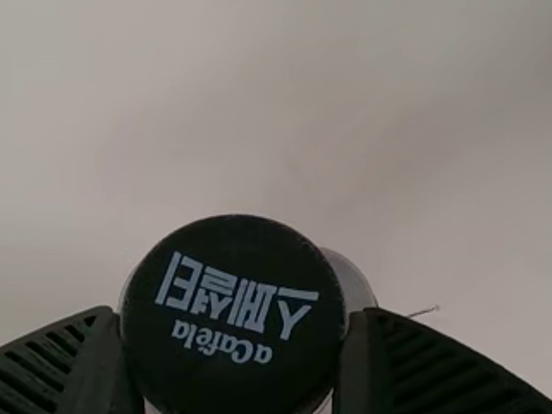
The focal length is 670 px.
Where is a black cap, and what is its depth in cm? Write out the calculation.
Location: (233, 327)
Edges: (122, 328), (344, 328)
Apparent size = 344 − 122 = 222 px
Actual size ≈ 3.8 cm
Distance = focal length × actual size ÷ apparent size = 670 × 3.8 ÷ 222 = 11.5 cm
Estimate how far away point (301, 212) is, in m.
0.33
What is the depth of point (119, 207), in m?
0.32
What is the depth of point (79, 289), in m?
0.31
